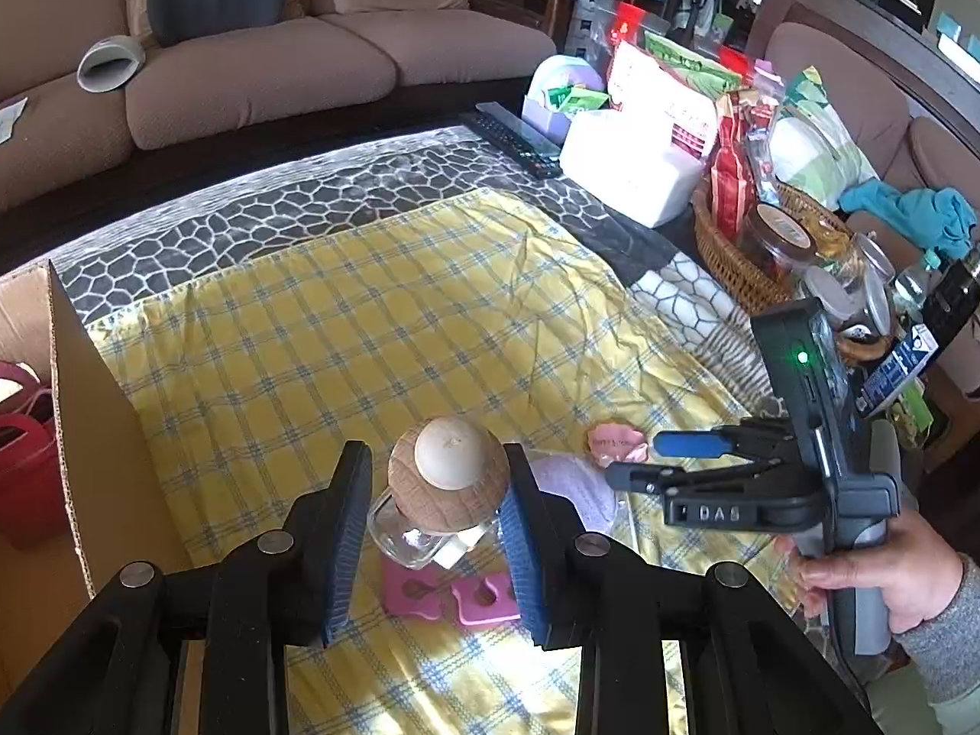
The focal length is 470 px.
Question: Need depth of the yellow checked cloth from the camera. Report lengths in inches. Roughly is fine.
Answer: Approx. 17 inches

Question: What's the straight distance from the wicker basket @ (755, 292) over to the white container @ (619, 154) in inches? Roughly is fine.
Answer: Approx. 10 inches

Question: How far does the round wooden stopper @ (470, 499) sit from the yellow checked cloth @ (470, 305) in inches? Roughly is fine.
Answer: Approx. 13 inches

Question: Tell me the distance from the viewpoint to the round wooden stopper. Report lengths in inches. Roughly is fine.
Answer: Approx. 4 inches

